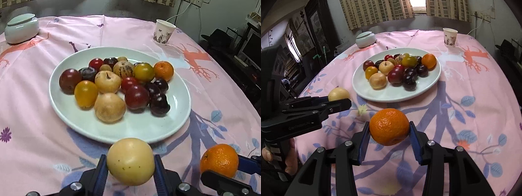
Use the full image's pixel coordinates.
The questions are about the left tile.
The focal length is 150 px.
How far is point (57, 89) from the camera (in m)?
0.23
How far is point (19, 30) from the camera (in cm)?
32.2
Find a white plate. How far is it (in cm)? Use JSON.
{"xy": [178, 102], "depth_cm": 27.4}
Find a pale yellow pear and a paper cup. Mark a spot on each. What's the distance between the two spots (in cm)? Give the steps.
Pale yellow pear: pixel (130, 161), depth ≈ 9.8 cm
Paper cup: pixel (164, 32), depth ≈ 43.2 cm
Offset in the image plane ≈ 34.0 cm
Depth offset = 43.2 - 9.8 = 33.4 cm
Straight-line distance = √(offset in the image plane² + depth offset²) = √(34.0² + 33.4²) = 47.7 cm
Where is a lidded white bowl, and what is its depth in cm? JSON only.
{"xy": [21, 28], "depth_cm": 32.6}
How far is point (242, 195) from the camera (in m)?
0.08
